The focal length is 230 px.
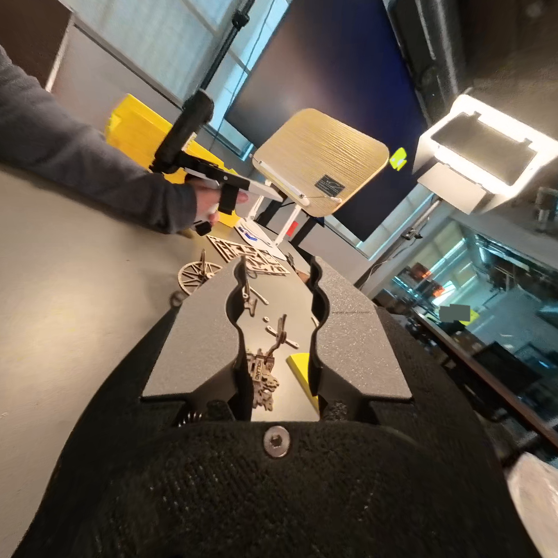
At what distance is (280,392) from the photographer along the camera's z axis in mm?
242

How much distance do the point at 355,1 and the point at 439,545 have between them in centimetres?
189.5

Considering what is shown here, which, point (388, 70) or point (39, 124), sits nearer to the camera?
point (39, 124)

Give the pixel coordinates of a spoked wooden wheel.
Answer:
[196,274]

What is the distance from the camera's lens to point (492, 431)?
11.357 feet

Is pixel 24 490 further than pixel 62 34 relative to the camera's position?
No

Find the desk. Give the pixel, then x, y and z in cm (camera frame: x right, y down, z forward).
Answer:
[75,302], at (-15.3, 1.7, 17.6)

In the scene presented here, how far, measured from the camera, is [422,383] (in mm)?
65

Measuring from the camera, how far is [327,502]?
4.2cm

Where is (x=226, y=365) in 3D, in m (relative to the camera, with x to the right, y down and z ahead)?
(-0.016, 0.026, 0.070)

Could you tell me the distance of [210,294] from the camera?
0.331 ft

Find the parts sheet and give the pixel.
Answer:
[247, 255]

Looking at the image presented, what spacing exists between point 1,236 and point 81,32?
2.766 m

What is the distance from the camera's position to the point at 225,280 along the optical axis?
0.109m

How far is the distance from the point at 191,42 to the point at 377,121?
182.8cm

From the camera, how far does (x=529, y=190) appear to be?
12.037 ft

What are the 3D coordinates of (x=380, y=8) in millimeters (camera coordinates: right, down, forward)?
(543, -1442, 1249)

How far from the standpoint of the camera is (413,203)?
4739 mm

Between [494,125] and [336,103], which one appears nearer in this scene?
[494,125]

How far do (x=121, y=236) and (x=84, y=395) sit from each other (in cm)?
19.6
